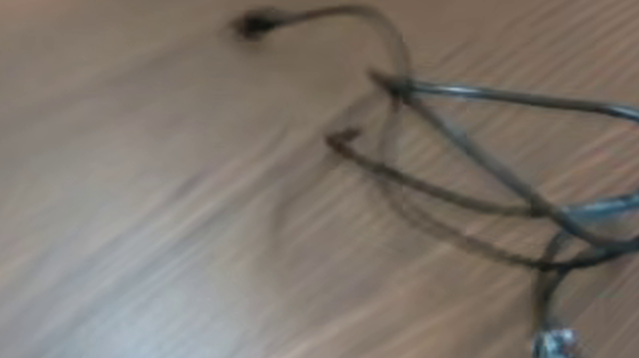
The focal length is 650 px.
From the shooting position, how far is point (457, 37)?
54.0cm

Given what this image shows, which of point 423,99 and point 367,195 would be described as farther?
point 423,99

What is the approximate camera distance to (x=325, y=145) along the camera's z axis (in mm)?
458

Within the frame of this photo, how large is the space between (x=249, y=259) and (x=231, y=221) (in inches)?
1.06

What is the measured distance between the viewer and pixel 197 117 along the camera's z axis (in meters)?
0.435

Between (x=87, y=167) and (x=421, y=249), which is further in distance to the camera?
(x=421, y=249)

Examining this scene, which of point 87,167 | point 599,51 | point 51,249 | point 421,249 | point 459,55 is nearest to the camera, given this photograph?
point 51,249

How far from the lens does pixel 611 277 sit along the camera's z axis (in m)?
0.488

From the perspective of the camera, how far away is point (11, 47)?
0.411 metres

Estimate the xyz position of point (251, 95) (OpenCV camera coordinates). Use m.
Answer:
(-0.049, -0.059, 0.456)

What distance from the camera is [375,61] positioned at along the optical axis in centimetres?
50.4

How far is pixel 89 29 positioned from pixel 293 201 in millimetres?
187

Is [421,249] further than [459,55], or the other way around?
[459,55]

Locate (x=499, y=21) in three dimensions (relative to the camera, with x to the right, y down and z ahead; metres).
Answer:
(0.146, -0.132, 0.563)

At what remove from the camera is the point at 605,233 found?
50.2 cm

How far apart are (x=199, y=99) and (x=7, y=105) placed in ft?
0.419

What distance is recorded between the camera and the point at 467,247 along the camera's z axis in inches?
18.11

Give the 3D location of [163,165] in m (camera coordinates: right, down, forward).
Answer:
(-0.101, -0.009, 0.413)

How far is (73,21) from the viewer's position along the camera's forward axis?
43.5 cm

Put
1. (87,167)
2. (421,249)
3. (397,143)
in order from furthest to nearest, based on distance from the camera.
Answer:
(397,143) → (421,249) → (87,167)

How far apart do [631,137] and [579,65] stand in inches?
2.75

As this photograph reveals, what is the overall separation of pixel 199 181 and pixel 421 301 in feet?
0.527

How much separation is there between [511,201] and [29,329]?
0.334m
